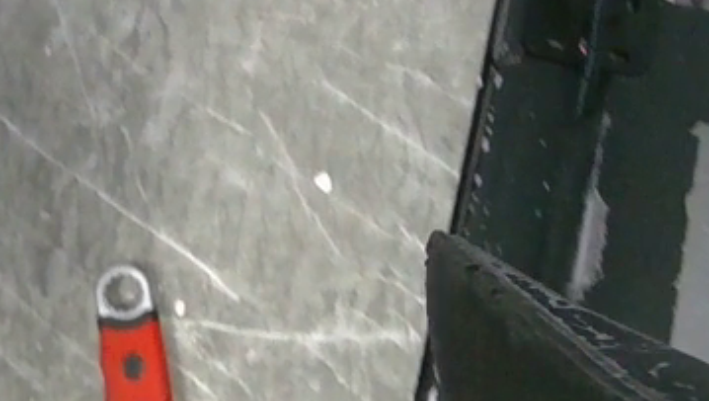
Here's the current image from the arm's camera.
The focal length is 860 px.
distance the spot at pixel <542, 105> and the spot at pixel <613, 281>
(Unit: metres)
0.103 m

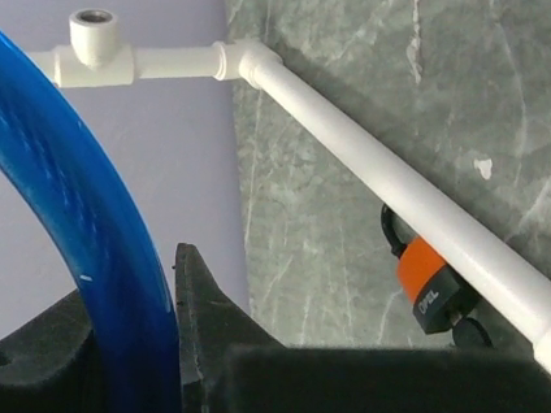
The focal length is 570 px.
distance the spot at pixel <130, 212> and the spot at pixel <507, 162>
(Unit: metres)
0.258 m

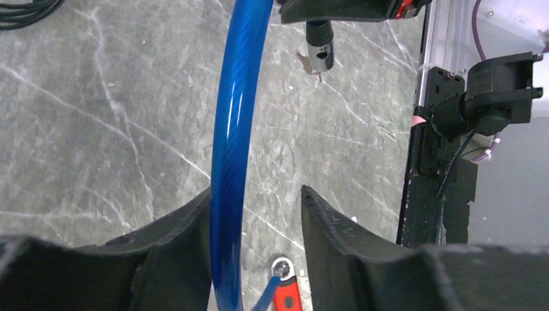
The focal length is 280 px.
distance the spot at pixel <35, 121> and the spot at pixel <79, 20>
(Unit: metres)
0.151 m

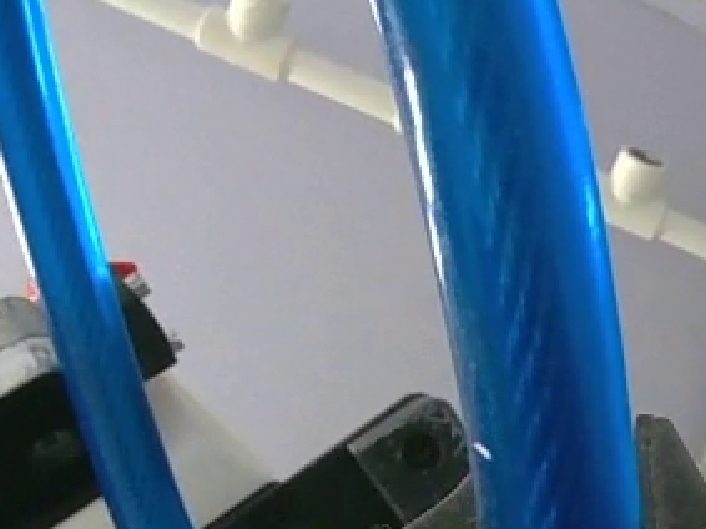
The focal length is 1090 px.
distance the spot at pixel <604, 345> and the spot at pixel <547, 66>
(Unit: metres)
0.022 m

